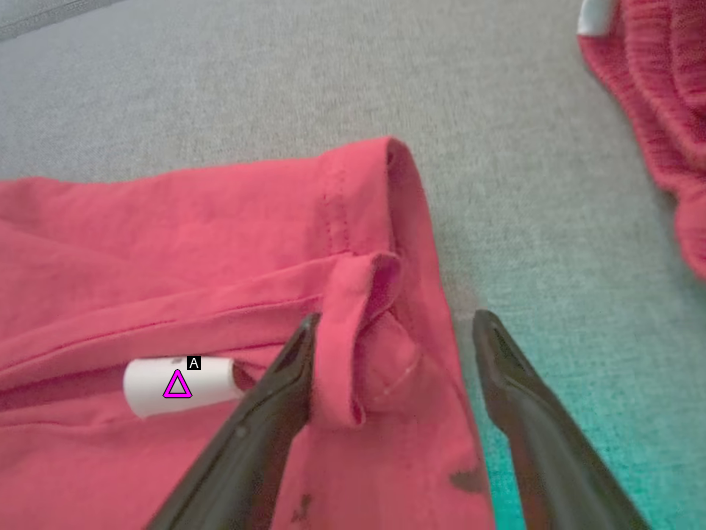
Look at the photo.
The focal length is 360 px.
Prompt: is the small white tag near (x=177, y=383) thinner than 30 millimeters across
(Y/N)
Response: Y

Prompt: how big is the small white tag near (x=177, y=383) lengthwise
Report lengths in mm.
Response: about 28 millimeters

